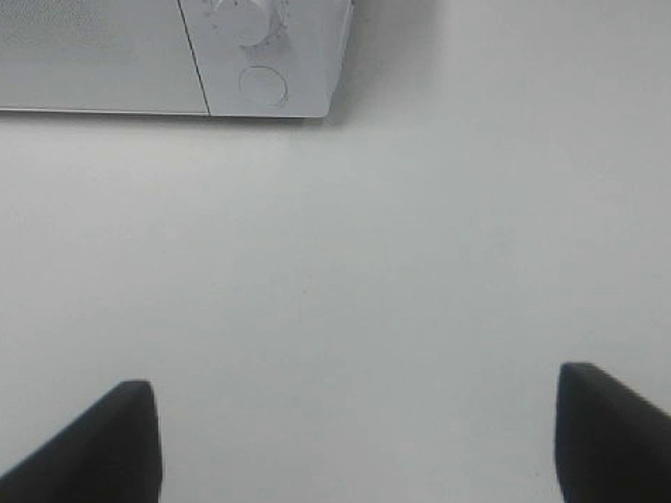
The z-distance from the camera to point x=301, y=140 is 0.545 meters.
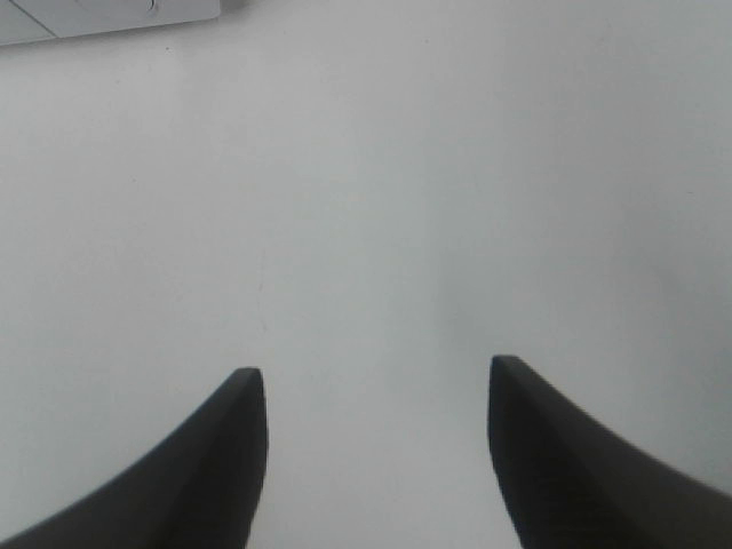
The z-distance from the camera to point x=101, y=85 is 0.333 meters.
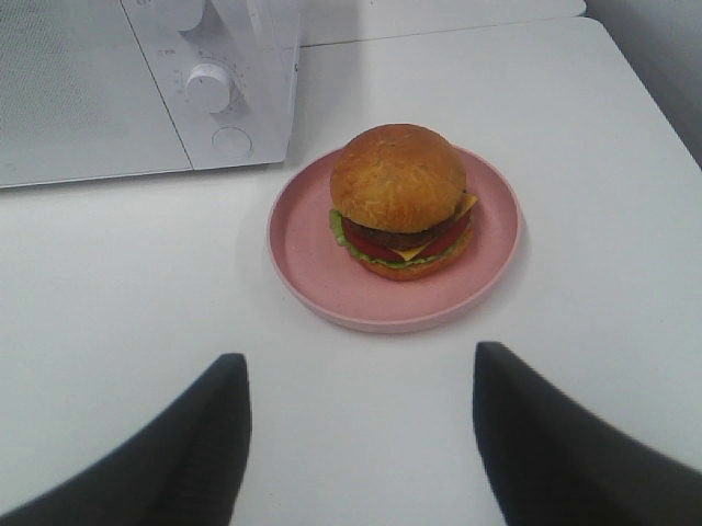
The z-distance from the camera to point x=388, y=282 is 0.436 meters.
